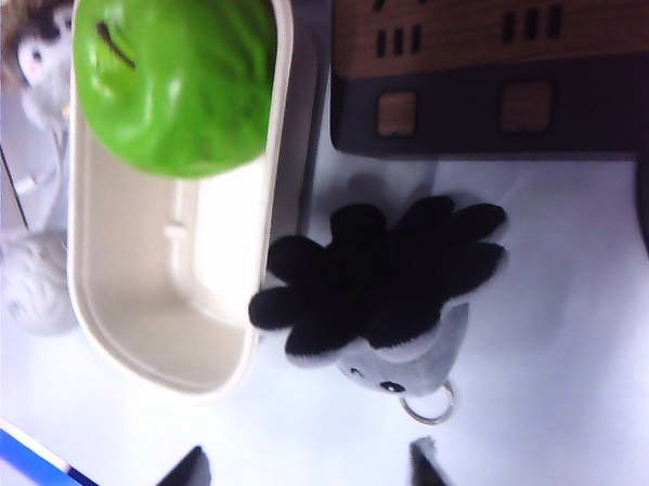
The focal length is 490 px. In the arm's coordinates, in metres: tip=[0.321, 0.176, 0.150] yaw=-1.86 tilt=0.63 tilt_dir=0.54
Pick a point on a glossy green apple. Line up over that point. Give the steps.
Glossy green apple: pixel (174, 73)
Going straight down, the gripper lands at: (436, 347)
Offset right in the image ≈ -0.081 m
Offset up in the image ≈ 0.086 m
Image right, in the arm's axes = (cos(yaw), sin(yaw)) = (cos(-1.86), sin(-1.86)) = (-0.285, -0.958)
Image up, in the arm's axes = (-sin(yaw), cos(yaw)) = (0.958, -0.285)
Move = offset right * image right + offset up * image up = -0.081 * (-0.285, -0.958) + 0.086 * (0.958, -0.285) = (0.105, 0.053) m
Goal = tip + move = (0.321, 0.176) + (0.105, 0.053) = (0.426, 0.229) m
Length of the move = sqrt(0.105^2 + 0.053^2) = 0.118 m
Lined up before moving (within 0.02 m)? 0.118 >= 0.02, so no
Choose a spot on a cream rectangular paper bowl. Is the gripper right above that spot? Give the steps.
Cream rectangular paper bowl: pixel (167, 259)
Going straight down, the gripper lands at: (436, 347)
Offset right in the image ≈ -0.169 m
Offset up in the image ≈ 0.010 m
Image right, in the arm's axes = (cos(yaw), sin(yaw)) = (cos(-1.86), sin(-1.86)) = (-0.285, -0.958)
Image up, in the arm's axes = (-sin(yaw), cos(yaw)) = (0.958, -0.285)
Move = offset right * image right + offset up * image up = -0.169 * (-0.285, -0.958) + 0.010 * (0.958, -0.285) = (0.058, 0.159) m
Goal = tip + move = (0.321, 0.176) + (0.058, 0.159) = (0.379, 0.335) m
Length of the move = sqrt(0.058^2 + 0.159^2) = 0.169 m
Lined up (within 0.02 m)? 0.169 >= 0.02, so no
